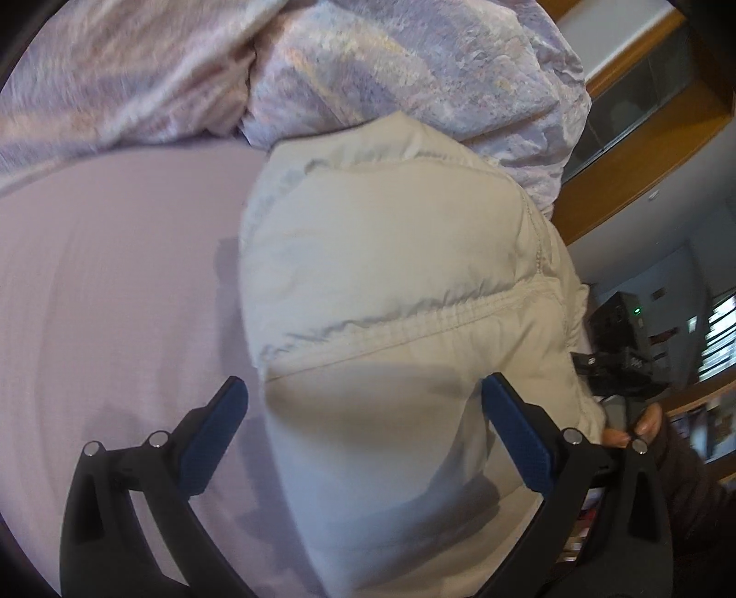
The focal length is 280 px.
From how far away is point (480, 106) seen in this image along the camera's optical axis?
9.92 inches

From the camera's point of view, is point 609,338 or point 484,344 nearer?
point 484,344

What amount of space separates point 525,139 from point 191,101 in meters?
0.415

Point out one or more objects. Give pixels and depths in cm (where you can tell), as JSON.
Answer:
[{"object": "crumpled floral duvet", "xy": [368, 69], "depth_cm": 20.5}, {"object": "beige puffer jacket", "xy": [391, 276]}, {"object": "wooden-framed wardrobe", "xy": [644, 152]}, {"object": "lilac bed sheet", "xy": [115, 276]}]

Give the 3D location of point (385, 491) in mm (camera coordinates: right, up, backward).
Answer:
(7, -72, -92)

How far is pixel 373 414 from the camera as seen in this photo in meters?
0.099

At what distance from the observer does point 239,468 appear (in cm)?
13.3

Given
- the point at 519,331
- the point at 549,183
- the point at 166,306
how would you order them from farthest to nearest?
the point at 549,183 → the point at 166,306 → the point at 519,331

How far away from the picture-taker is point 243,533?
0.114 m

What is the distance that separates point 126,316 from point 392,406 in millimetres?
171

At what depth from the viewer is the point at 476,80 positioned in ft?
0.737

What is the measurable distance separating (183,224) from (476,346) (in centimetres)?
20.8

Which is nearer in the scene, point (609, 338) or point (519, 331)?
point (519, 331)

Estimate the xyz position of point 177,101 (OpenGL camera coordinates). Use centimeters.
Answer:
(-16.9, 18.1, -16.1)

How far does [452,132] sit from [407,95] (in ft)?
0.245

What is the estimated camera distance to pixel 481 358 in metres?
0.111

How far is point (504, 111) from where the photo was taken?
25.6 cm

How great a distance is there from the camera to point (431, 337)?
0.108m
